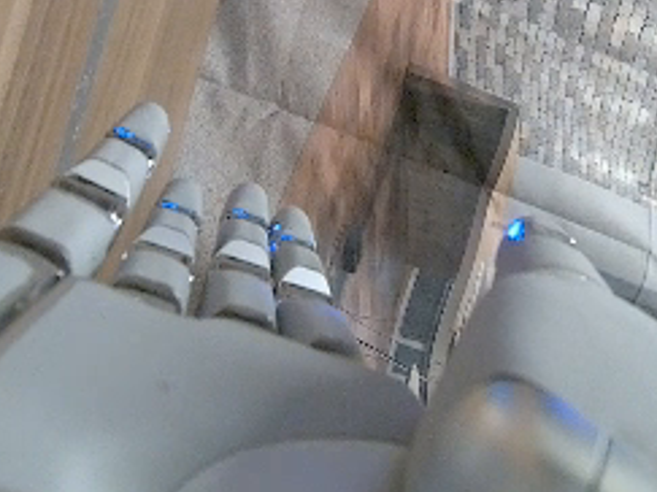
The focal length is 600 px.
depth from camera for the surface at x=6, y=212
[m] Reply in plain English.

The surface at x=6, y=212 is at a depth of 0.251 m.

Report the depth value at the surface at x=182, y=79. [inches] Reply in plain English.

The camera sees the surface at x=182, y=79 at a depth of 19.0 in.

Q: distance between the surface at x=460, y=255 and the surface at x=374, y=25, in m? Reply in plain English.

Straight-line distance, the surface at x=460, y=255 to the surface at x=374, y=25: 0.229 m.

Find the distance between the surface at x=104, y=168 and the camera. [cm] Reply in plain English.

The surface at x=104, y=168 sits 12.7 cm from the camera.

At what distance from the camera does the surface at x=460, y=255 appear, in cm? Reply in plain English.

The camera sees the surface at x=460, y=255 at a depth of 59.8 cm.

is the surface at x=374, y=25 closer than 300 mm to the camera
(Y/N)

N

